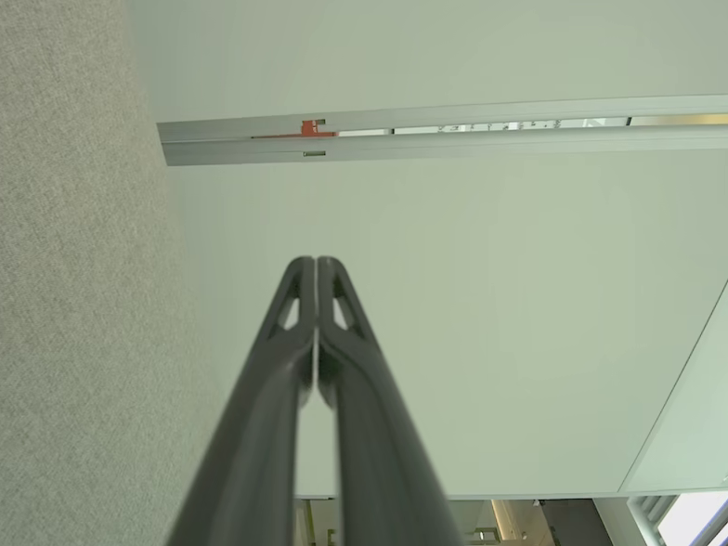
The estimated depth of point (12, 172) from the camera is 180 millimeters.
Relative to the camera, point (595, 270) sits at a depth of 852 millimeters.
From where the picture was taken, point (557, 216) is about 788 millimeters away.
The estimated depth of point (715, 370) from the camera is 1010 millimeters.
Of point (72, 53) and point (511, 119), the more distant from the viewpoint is point (511, 119).
